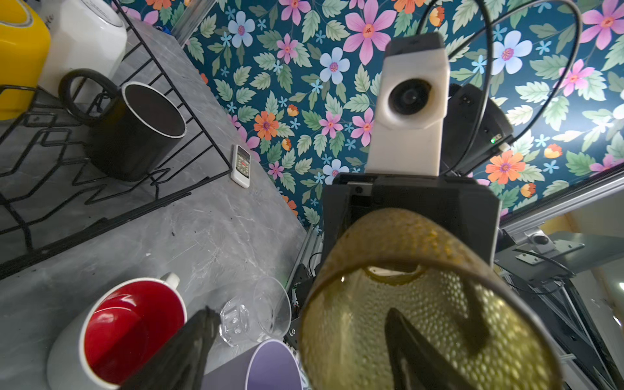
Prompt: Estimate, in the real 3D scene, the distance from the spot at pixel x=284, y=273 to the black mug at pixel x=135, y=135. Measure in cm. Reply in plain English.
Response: The spot at pixel x=284, y=273 and the black mug at pixel x=135, y=135 are 40.6 cm apart.

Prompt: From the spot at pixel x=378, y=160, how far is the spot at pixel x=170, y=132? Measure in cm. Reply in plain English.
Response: The segment joining the spot at pixel x=378, y=160 and the spot at pixel x=170, y=132 has a length of 26.0 cm.

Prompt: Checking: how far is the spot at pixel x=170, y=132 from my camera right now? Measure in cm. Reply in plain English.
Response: The spot at pixel x=170, y=132 appears at a camera distance of 28.0 cm.

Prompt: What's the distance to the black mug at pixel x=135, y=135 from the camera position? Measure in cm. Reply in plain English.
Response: Measured from the camera, the black mug at pixel x=135, y=135 is 25.6 cm away.

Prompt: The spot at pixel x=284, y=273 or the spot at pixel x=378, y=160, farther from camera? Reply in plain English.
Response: As for the spot at pixel x=284, y=273 and the spot at pixel x=378, y=160, the farther away is the spot at pixel x=284, y=273.

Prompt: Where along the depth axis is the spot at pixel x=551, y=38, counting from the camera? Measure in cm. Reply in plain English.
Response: Relative to the camera, the spot at pixel x=551, y=38 sits at a depth of 50.4 cm.

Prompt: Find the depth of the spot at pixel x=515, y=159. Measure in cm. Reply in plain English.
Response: The distance from the camera to the spot at pixel x=515, y=159 is 59.2 cm.

